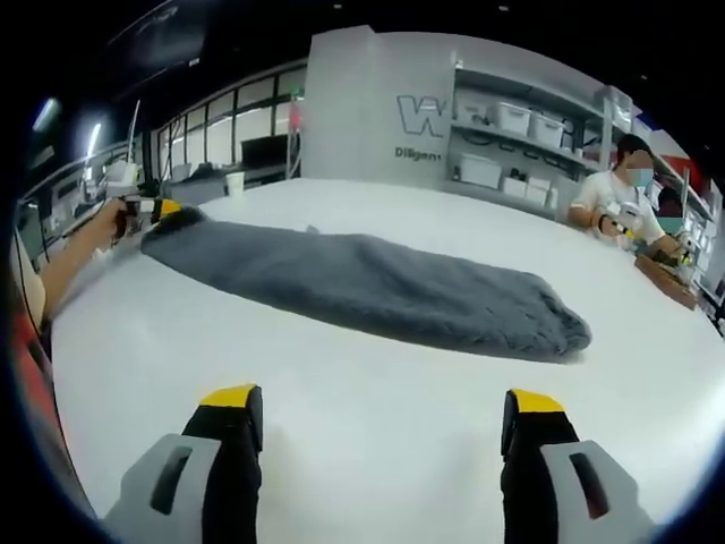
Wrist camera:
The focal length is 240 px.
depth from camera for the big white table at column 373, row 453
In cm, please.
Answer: 11.0 centimetres.
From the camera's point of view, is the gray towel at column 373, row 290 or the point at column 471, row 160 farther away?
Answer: The point at column 471, row 160.
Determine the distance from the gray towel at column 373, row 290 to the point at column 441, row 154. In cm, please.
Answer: 256.9 centimetres.
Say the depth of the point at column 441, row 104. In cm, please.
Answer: 199.7 centimetres.
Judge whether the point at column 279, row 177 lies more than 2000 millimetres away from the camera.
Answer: Yes.
